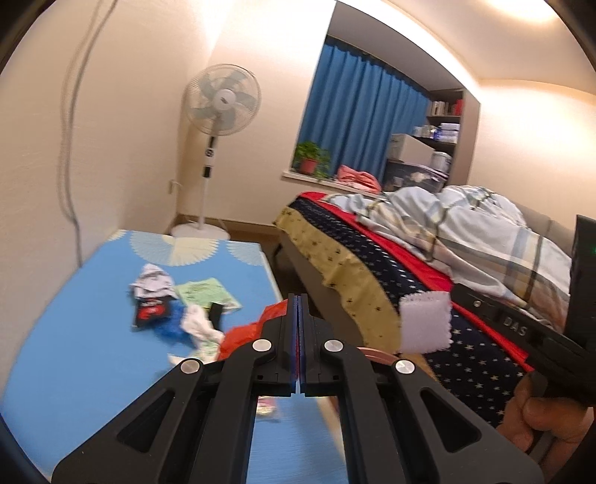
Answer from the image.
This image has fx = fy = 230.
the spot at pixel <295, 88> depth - 1.41 metres.
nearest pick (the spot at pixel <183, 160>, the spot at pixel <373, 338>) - The spot at pixel <373, 338>.
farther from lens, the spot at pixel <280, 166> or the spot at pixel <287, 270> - The spot at pixel <280, 166>.
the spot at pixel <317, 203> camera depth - 1.02 metres.
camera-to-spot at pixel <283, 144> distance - 1.56 metres.
